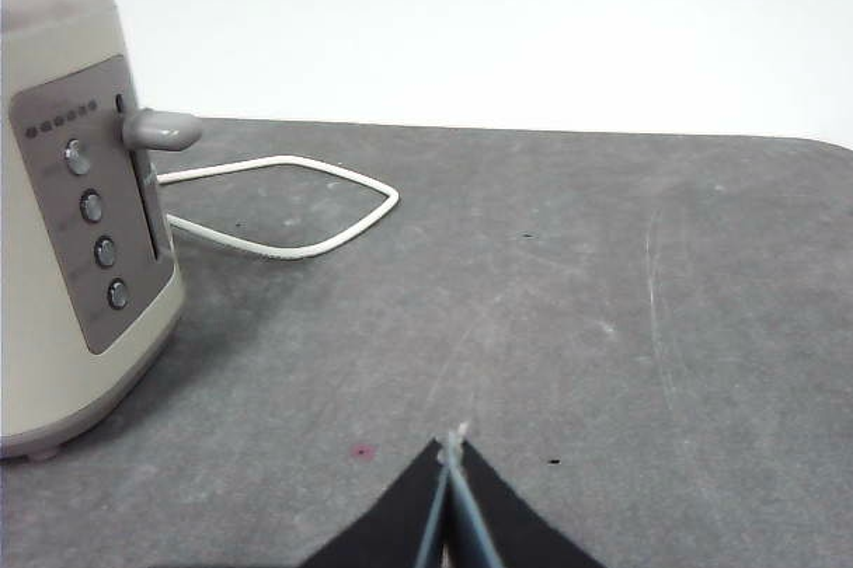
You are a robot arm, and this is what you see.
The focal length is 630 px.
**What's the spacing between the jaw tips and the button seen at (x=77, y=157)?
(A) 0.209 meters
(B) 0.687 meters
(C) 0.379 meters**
(A)

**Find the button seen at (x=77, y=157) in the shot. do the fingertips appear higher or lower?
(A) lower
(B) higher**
(A)

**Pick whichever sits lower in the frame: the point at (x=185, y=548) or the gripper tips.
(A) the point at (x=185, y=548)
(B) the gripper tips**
(A)

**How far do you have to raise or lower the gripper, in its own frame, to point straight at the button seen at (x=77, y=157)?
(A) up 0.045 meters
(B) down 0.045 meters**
(A)

